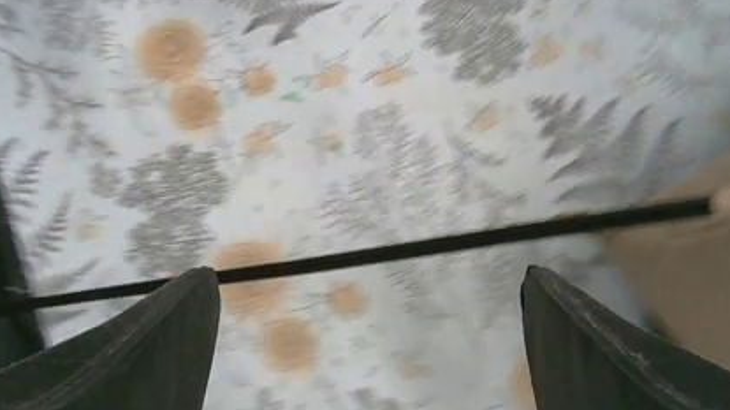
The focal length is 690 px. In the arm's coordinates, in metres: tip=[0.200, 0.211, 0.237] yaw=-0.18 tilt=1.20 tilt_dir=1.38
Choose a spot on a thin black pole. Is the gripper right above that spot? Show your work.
Thin black pole: pixel (690, 208)
Spot straight below the gripper: (362, 370)
Gap right in the image ≈ 0.086 m
Gap up in the image ≈ 0.026 m
Image right, in the arm's axes = (cos(yaw), sin(yaw)) = (cos(-0.18), sin(-0.18)) = (0.984, -0.179)
Image up, in the arm's axes = (-sin(yaw), cos(yaw)) = (0.179, 0.984)
Move = gap right × image right + gap up × image up = 0.086 × (0.984, -0.179) + 0.026 × (0.179, 0.984) = (0.089, 0.010) m
New position = tip + move = (0.200, 0.211) + (0.089, 0.010) = (0.289, 0.221) m
Distance to move = √(0.089² + 0.010²) = 0.090 m
Lined up (within 0.02 m)? 0.090 ≥ 0.02, so no
